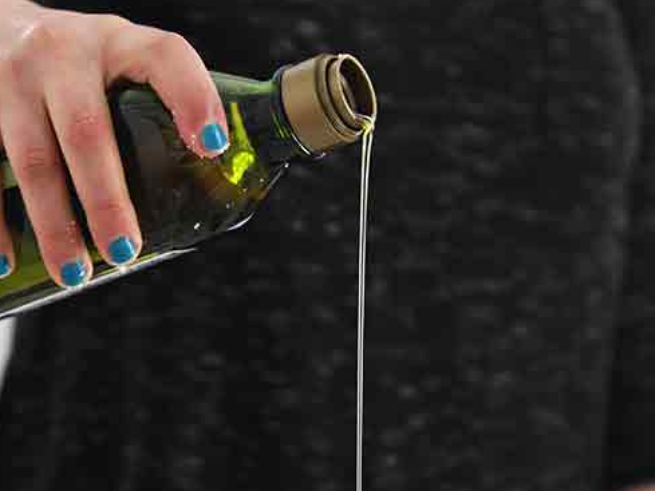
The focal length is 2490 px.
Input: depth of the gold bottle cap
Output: 906 mm
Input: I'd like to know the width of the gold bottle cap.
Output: 37 mm
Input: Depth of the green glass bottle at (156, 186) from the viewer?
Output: 965 mm
